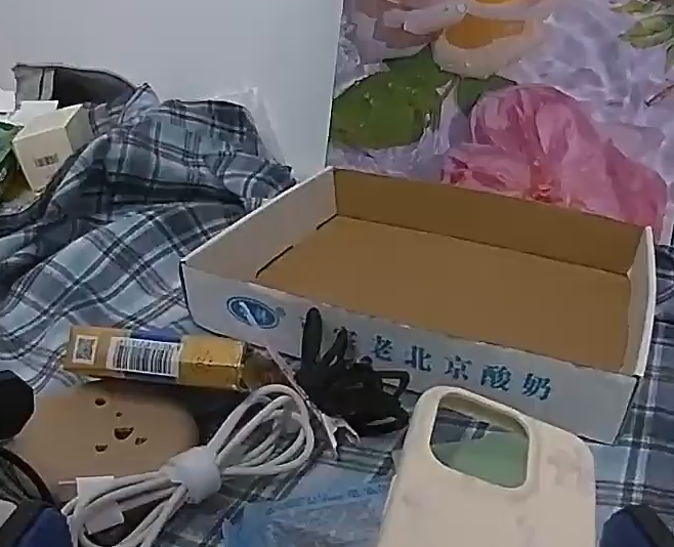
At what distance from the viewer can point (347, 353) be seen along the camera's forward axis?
0.305 metres

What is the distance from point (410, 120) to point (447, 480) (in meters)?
0.369

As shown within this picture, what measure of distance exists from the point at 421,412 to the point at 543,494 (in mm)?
51

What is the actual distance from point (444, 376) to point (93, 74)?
56.4 centimetres

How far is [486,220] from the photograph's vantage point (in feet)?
1.426

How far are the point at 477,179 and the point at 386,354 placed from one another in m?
0.235

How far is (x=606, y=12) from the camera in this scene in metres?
0.410

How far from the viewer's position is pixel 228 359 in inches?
9.37

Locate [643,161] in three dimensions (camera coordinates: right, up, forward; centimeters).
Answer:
(22.2, 8.5, 41.4)

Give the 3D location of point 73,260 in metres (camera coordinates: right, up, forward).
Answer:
(-0.182, 0.011, 0.409)

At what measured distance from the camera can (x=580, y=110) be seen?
1.420 feet

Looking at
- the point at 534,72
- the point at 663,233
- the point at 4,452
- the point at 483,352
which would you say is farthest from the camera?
the point at 534,72

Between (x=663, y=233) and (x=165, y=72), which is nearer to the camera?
(x=663, y=233)

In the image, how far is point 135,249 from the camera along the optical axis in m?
0.421

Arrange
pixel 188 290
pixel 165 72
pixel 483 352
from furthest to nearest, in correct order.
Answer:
pixel 165 72
pixel 188 290
pixel 483 352

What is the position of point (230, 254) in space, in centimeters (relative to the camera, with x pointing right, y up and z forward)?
(-6.3, 1.2, 37.4)

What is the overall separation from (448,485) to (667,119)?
1.132ft

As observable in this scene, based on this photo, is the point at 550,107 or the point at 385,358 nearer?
the point at 385,358

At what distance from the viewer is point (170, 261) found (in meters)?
0.426

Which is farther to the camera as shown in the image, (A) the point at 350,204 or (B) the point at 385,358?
(A) the point at 350,204

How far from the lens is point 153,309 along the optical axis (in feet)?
1.264

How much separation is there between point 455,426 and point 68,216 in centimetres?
34.2

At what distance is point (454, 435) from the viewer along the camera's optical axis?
272mm
